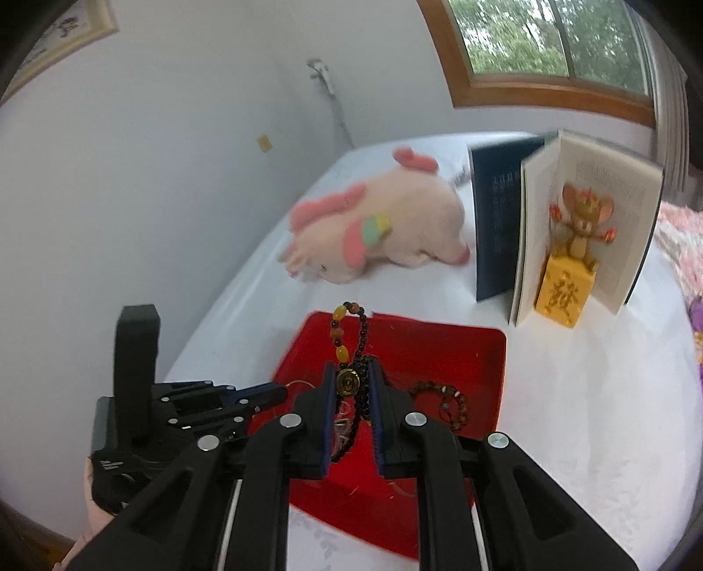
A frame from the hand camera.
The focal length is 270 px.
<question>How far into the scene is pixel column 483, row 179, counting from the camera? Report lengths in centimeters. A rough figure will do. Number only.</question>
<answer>22</answer>
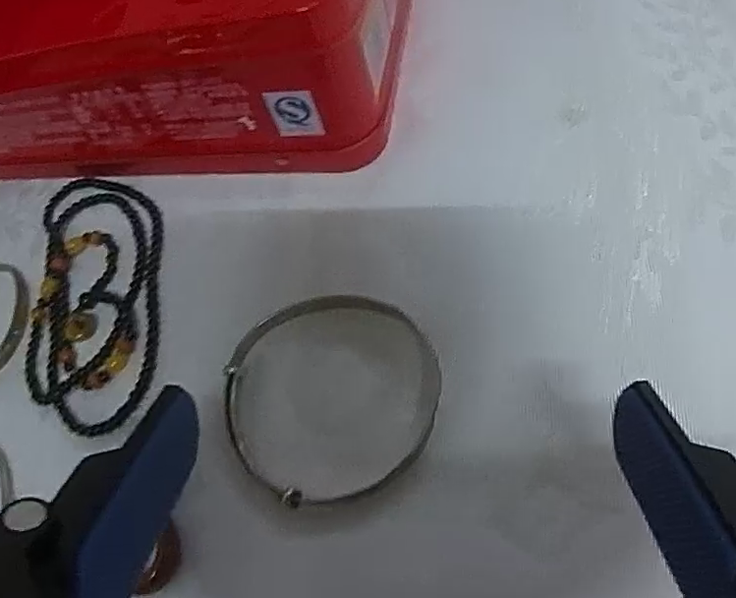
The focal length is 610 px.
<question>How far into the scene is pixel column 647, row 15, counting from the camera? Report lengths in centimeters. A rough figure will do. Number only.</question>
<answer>20</answer>
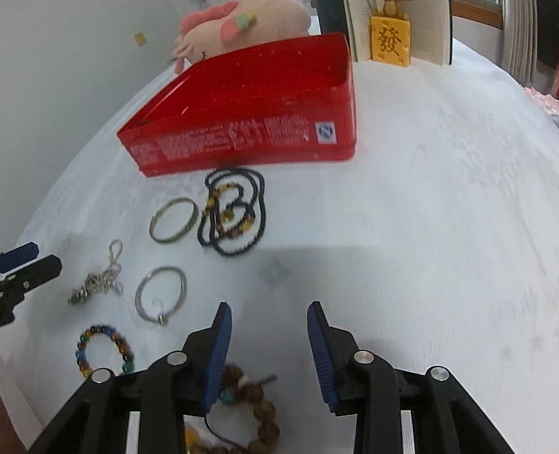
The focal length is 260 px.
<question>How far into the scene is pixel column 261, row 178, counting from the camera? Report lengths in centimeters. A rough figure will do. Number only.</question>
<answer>22</answer>
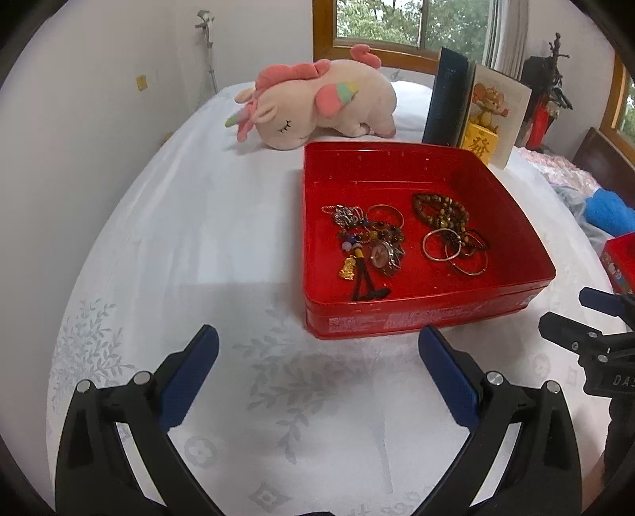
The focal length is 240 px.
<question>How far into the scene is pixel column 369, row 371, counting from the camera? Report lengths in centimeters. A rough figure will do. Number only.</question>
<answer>18</answer>
